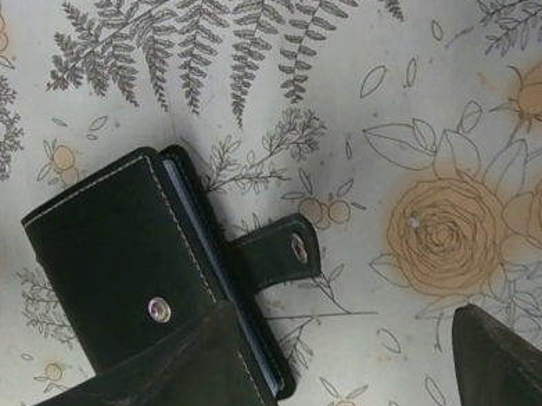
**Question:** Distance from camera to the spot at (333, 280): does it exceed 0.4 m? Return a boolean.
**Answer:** False

